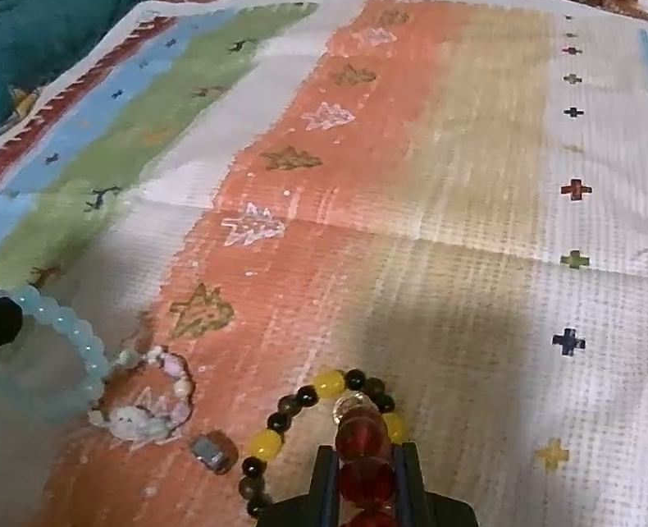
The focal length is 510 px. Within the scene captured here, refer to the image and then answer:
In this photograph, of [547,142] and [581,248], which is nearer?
[581,248]

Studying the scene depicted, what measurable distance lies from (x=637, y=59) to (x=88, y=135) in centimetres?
55.1

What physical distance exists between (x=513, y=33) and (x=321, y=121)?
24.4 cm

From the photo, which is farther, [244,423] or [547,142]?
[547,142]

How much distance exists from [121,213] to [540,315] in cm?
28.7

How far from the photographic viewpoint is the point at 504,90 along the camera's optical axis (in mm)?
385

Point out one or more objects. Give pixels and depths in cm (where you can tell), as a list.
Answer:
- small grey charm [212,449]: 20.9 cm
- red bead bracelet [368,505]

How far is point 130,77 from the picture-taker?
536 millimetres

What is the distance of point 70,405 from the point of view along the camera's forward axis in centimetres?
24.2

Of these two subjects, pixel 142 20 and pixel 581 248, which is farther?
pixel 142 20

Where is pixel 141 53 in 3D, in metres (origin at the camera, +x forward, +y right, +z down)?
(0.588, -0.238, -0.278)

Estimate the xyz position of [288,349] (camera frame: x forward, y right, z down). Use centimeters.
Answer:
(24.5, -1.8, 4.2)

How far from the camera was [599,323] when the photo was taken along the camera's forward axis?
222 millimetres

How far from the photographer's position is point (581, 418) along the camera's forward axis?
192mm

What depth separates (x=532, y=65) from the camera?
41.0 cm

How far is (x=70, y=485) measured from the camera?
209 millimetres

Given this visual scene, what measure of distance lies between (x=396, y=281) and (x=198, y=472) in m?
0.14

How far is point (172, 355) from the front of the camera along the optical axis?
0.832 ft
